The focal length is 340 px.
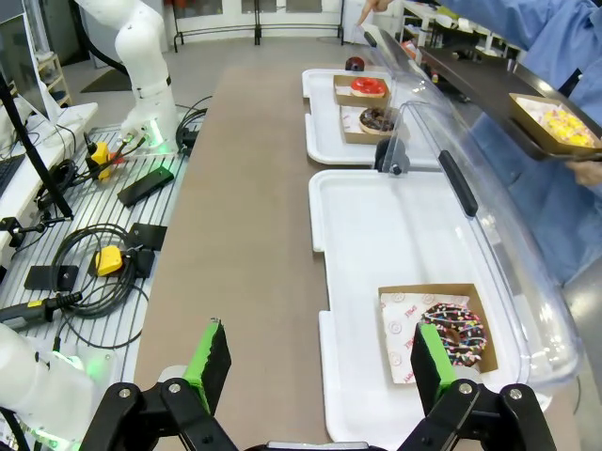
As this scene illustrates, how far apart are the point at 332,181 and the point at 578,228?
0.426 m

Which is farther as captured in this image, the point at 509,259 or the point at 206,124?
the point at 206,124

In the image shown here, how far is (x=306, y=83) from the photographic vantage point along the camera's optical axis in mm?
848

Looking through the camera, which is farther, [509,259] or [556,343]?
[509,259]

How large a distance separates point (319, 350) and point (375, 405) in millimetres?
99

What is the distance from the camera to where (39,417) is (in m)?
0.323

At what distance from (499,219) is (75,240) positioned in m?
0.806

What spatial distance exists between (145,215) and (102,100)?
2.823 m

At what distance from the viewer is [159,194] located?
0.812 meters

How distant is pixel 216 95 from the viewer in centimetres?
86.0

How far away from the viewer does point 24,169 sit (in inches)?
31.18

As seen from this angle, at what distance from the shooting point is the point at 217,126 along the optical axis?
2.457 ft

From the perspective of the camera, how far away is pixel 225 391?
0.370 metres

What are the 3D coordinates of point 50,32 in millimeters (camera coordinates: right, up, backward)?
(-3218, 2580, -2931)

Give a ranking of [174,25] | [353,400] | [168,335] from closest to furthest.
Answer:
[353,400] → [168,335] → [174,25]

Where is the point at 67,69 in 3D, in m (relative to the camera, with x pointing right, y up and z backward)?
(-3.275, 2.289, -3.565)

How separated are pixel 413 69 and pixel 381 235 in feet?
1.024

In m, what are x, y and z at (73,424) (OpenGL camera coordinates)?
(-0.357, -0.300, -0.387)

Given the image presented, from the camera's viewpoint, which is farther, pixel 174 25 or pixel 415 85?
pixel 174 25

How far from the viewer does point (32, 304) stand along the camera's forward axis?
0.530 m

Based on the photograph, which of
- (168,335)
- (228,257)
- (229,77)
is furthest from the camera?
(229,77)

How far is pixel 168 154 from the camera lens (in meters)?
0.908

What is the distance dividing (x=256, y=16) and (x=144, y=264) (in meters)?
4.024
